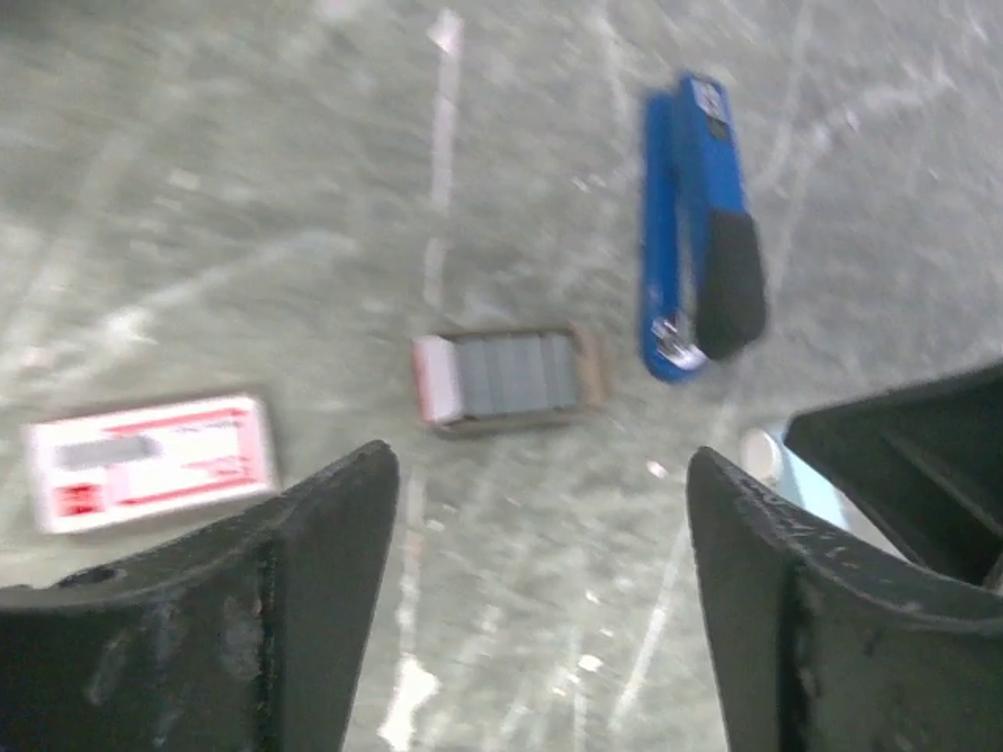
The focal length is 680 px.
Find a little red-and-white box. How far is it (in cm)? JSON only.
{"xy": [151, 461], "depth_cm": 23.0}
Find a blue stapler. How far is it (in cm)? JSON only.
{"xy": [704, 289], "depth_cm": 30.0}
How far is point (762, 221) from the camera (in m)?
0.384
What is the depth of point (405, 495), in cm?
28.1
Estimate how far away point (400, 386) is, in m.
0.286
